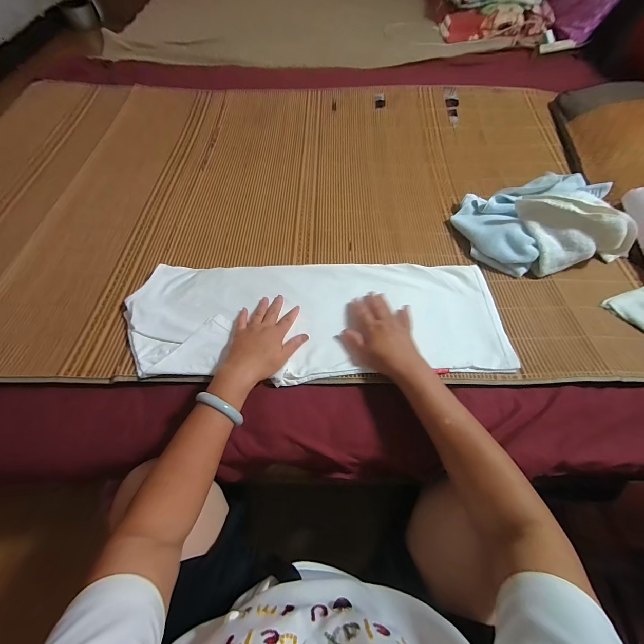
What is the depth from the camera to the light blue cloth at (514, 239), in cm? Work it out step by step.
Opposite edges: (451, 225), (612, 184)
Real size across the view: about 35.4 cm
Size in the image = sqrt((612 - 451)^2 + (225 - 184)^2) = 166 px
Focal length: about 290 px
Distance = focal length * real size / size in the image = 290 * 35.4 / 166 = 61.8 cm
